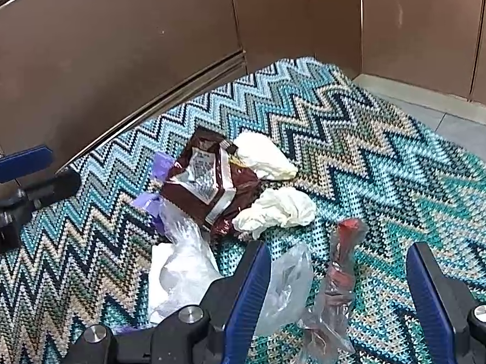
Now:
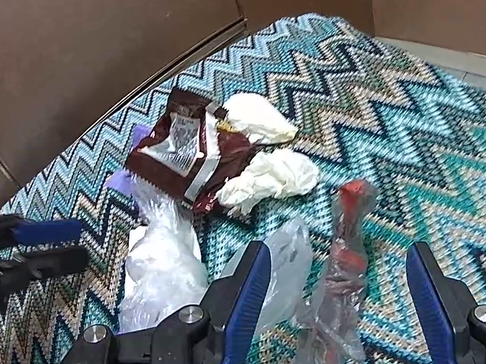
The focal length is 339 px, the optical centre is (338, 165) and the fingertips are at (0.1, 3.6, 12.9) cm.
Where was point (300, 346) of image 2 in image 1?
[304, 344]
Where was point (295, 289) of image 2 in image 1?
[301, 300]
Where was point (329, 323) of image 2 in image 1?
[328, 325]
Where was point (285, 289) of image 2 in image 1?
[294, 300]
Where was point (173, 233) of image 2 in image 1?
[199, 251]
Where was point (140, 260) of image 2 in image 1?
[175, 272]
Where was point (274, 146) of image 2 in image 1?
[278, 182]
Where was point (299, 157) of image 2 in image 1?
[300, 194]
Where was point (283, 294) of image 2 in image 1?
[292, 303]
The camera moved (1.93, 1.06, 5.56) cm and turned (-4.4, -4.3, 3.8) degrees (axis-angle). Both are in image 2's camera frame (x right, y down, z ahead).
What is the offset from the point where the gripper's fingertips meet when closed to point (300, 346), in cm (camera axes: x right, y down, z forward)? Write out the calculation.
Match in image 1: (304, 344)
Lens distortion: large, but it has little effect on this depth
With the camera's turn undone = (304, 344) rotated by (4.4, 4.3, -3.8) degrees = (341, 312)
Shift in x = 341 − 300 = 41 px
Pixels from centre = 341 − 338 = 3 px
Depth = (focal length × move right − pixels from centre × move ahead) / shift = (339 × 1.93 − 3 × 5.56) / 41 = (654.27 − 16.68) / 41 = 637.59 / 41 = 15.6 cm
Right of the camera ≈ -2.0 cm
Down from the camera ≈ 9.4 cm
From the fingertips = (right, down, depth) − fingertips = (-2.0, 9.4, 15.6) − (0.1, 3.6, 12.9) = (-2.1, 5.8, 2.7) cm
Between the fingers? no
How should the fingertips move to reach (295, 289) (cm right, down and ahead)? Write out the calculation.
Match in image 1: (301, 300)
Lens distortion: small
With the camera's turn undone = (301, 300) rotated by (4.4, 4.3, -3.8) degrees = (335, 271)
Shift in x = 335 − 295 = 40 px
Pixels from centre = 335 − 338 = -3 px
Depth = (focal length × move right − pixels from centre × move ahead) / shift = (339 × 1.93 − (-3) × 5.56) / 40 = (654.27 − (-16.68)) / 40 = 670.95 / 40 = 16.8 cm
Right of the camera ≈ -2.3 cm
Down from the camera ≈ 6.5 cm
From the fingertips = (right, down, depth) − fingertips = (-2.3, 6.5, 16.8) − (0.1, 3.6, 12.9) = (-2.4, 2.9, 3.9) cm
Between the fingers? no
